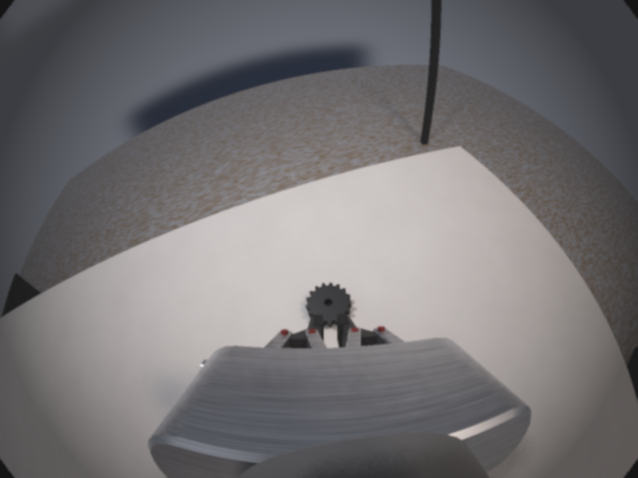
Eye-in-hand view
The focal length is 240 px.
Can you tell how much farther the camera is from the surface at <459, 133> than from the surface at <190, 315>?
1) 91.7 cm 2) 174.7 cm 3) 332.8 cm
2

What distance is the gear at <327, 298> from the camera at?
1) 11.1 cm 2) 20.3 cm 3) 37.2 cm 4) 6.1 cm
2

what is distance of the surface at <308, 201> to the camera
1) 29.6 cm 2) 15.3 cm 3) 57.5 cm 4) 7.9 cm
1

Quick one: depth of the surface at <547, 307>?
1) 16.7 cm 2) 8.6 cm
1

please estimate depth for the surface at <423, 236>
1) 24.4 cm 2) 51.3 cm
1

